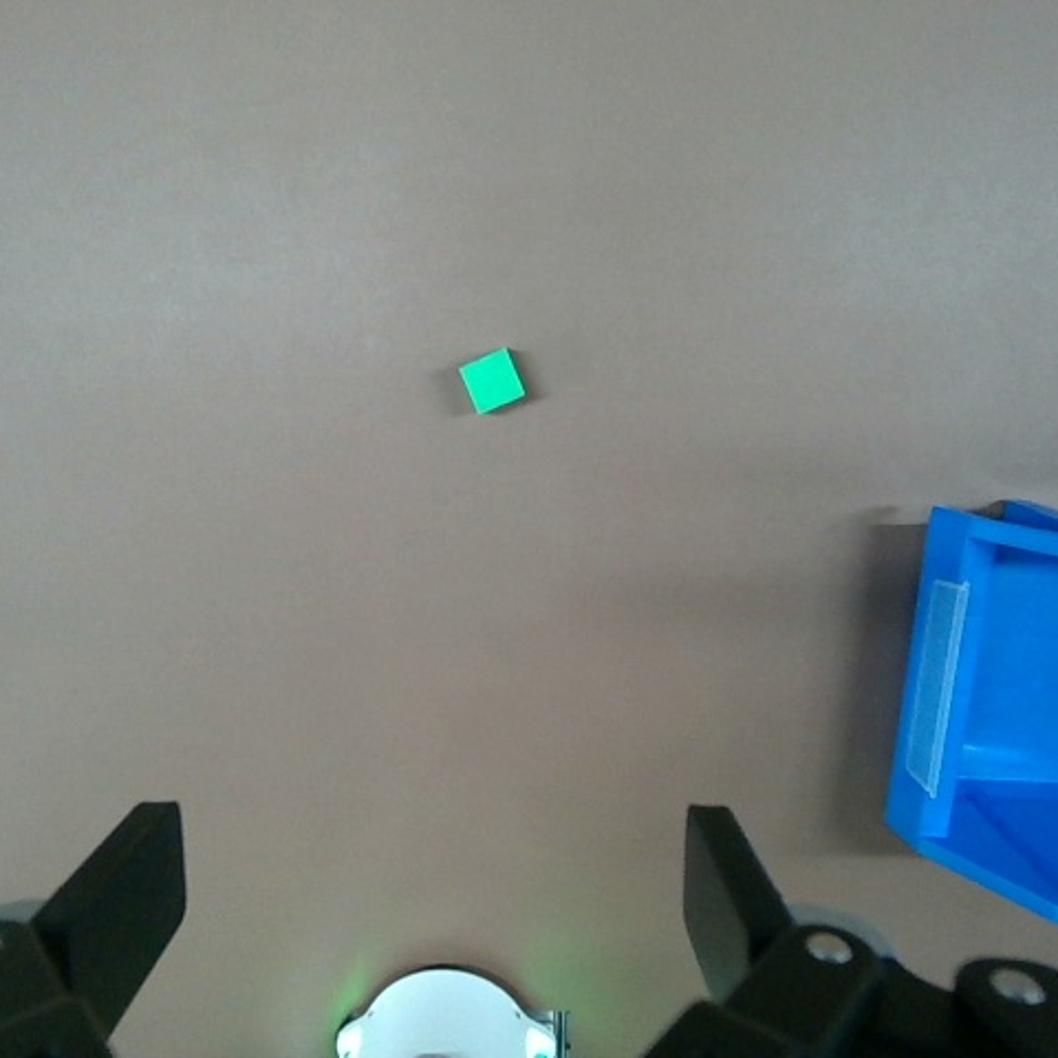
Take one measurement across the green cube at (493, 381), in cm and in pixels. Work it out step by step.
True span ≈ 3.6 cm
Edge pixels: (468, 394), (516, 370)
Apparent span = √((516 − 468)² + (394 − 370)²) = 54 px
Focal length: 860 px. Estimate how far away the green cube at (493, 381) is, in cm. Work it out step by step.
Distance = focal length × true span / apparent span = 860 × 3.6 / 54 = 57.3 cm
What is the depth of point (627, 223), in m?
0.586
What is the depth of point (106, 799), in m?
0.704
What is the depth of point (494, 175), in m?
0.584
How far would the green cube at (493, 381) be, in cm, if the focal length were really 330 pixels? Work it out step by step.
Distance = focal length × true span / apparent span = 330 × 3.6 / 54 = 22.0 cm
